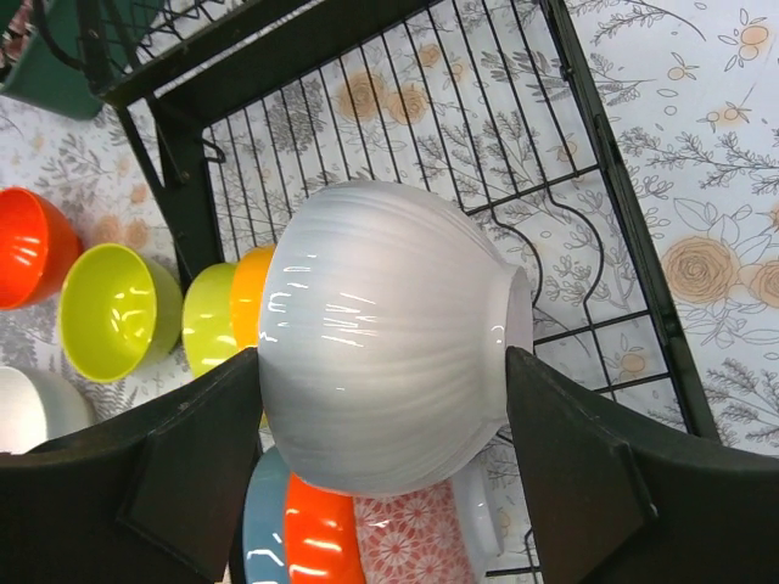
The blue bowl at (263, 556) and the white bowl at (393, 307) sit about 17.5 centimeters from each other.
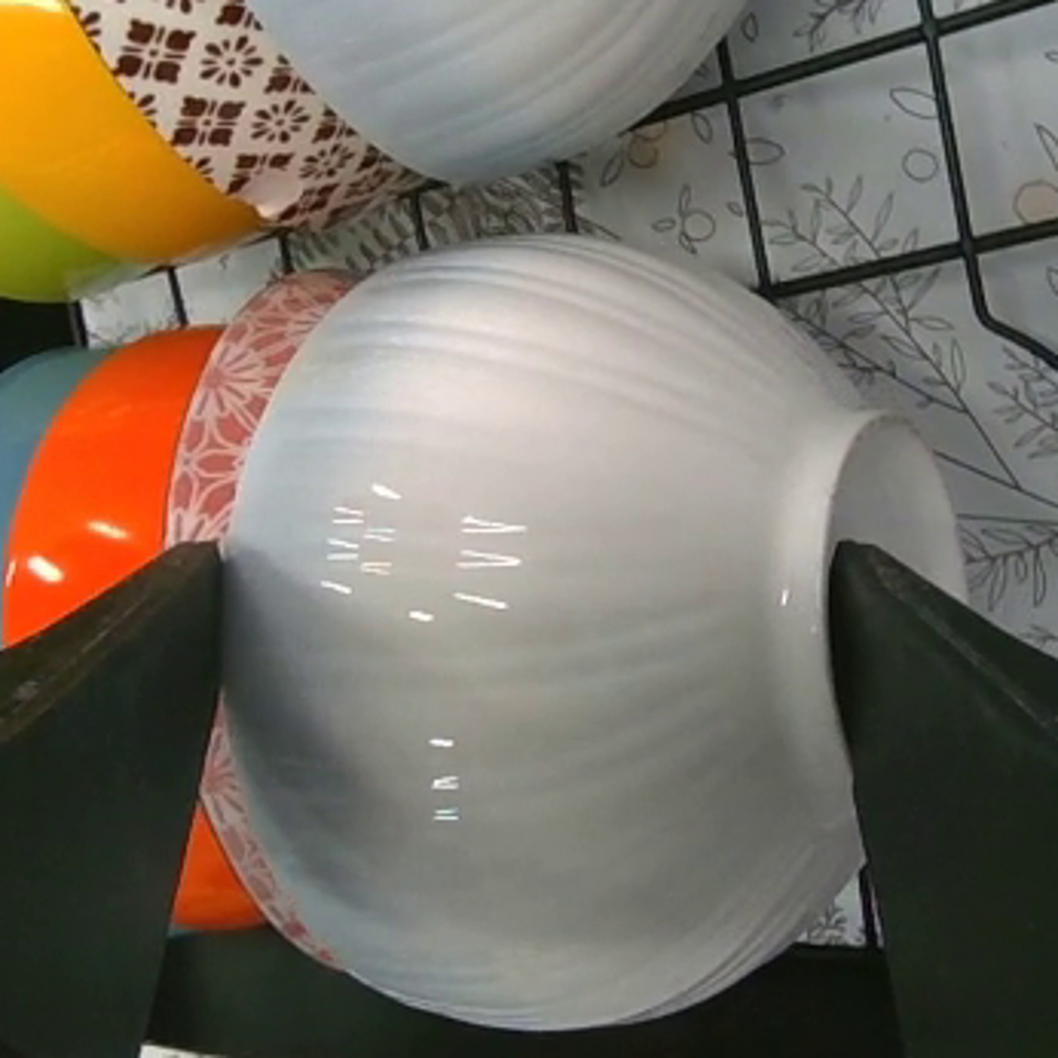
The white ribbed bowl at (558, 478) and the dish rack at (796, 1047) sit about 12.3 centimeters from each other.
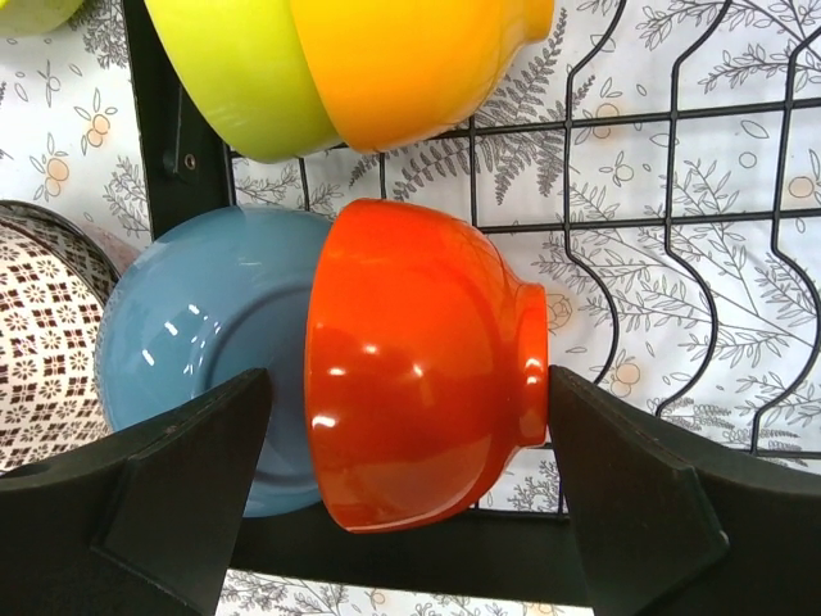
The blue bowl at (209, 307) and the orange bowl at (426, 347) sit about 6.3 centimeters from each other.
